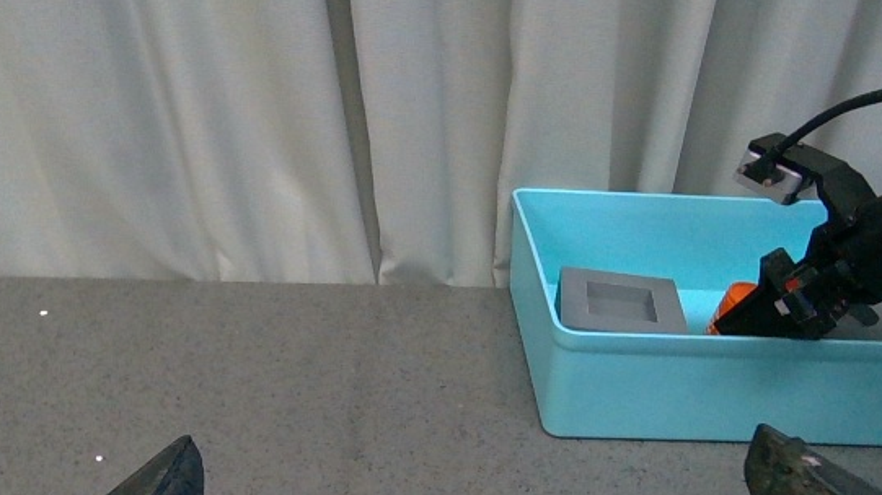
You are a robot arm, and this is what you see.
The left/right displacement of the box at pixel (x=610, y=386) relative to the tool tip is 13 centimetres to the right.
The lateral move that lines the hand up with the gray cube is 14 centimetres to the right.
The remaining forward travel before the fingers are even with the gray cube is 37 centimetres.
In the gripper's forward direction, the gap from the tips to the box at pixel (x=610, y=386) measures 29 centimetres.
